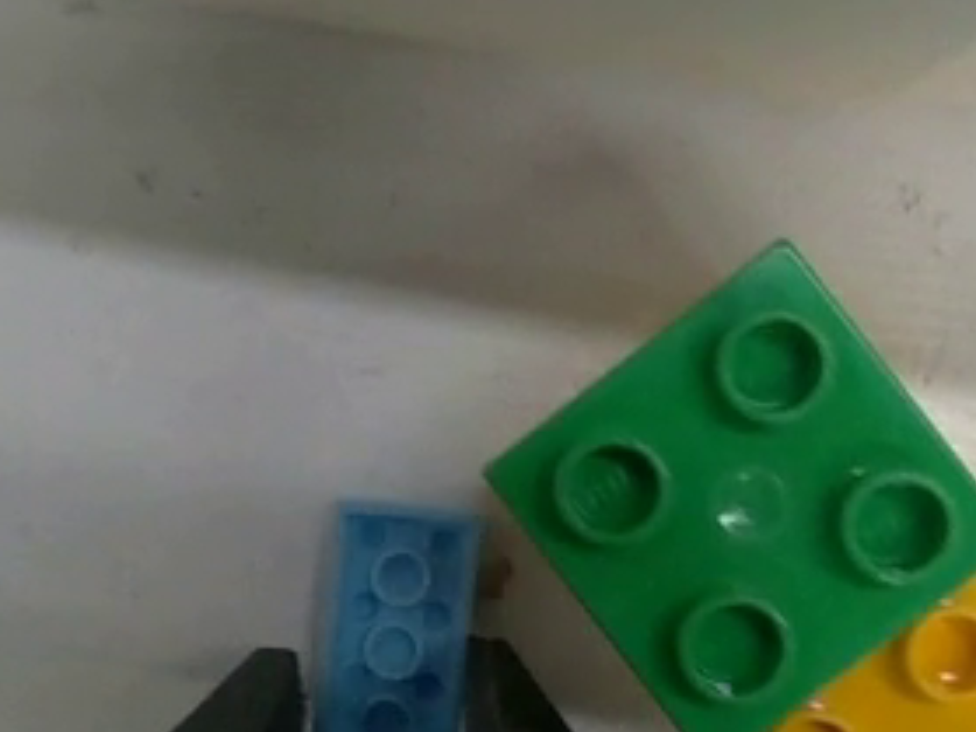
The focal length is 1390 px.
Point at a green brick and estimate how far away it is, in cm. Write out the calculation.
Pixel: (746, 502)
Edges: (598, 625), (902, 389)
Size in pixels = √((902 - 598)² + (625 - 389)²) = 385 px
Real size ≈ 3.1 cm
Depth = focal length · real size / size in pixels = 1390 · 3.1 / 385 = 11.2 cm
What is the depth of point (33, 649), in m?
0.157
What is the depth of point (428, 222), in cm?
15.2
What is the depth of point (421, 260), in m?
0.152
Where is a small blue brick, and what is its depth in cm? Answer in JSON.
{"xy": [390, 695], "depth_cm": 14.8}
